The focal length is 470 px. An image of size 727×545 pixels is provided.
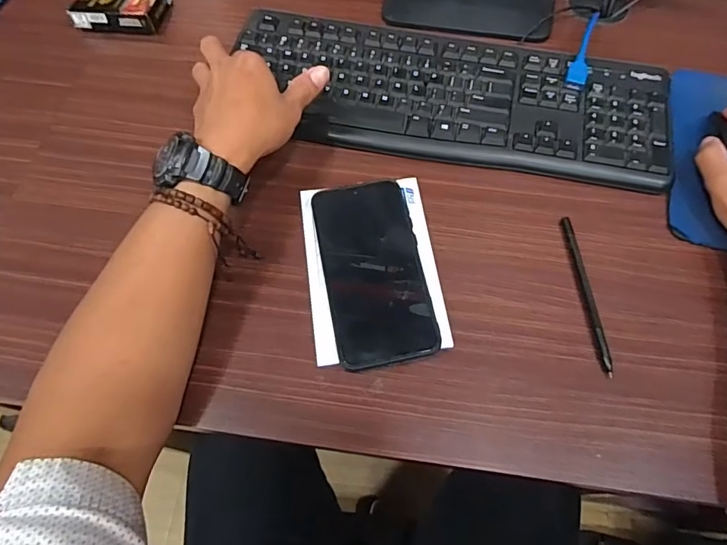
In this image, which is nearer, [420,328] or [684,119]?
[420,328]

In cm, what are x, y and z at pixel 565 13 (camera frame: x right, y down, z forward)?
(22.9, -29.3, 52.9)

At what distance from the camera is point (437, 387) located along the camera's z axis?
35.7 centimetres

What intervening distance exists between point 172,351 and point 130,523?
0.10m

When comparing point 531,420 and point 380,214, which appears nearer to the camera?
point 531,420

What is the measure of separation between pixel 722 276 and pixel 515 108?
0.763ft

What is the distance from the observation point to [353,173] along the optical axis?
1.447 feet

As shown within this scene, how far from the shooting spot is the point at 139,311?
311mm

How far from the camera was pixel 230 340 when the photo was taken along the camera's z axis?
14.93 inches

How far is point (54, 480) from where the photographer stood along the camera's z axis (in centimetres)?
26.6

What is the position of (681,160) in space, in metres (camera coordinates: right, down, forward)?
(0.306, -0.108, 0.446)

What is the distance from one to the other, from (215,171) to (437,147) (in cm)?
20.8

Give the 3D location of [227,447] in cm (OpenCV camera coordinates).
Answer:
(-17.9, 23.1, 62.7)

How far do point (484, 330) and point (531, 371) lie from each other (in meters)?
0.05

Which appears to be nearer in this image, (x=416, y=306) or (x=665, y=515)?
(x=416, y=306)

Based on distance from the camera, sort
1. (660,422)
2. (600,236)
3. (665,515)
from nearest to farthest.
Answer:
1. (660,422)
2. (600,236)
3. (665,515)

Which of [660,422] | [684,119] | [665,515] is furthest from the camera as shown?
[665,515]

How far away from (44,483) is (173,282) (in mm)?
133

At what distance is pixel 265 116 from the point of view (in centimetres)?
36.8

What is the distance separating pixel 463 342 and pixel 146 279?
0.23 meters

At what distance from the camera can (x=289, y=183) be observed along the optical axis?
1.437 ft

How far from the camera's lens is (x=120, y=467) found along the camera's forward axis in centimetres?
30.2

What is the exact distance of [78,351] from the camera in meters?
0.29
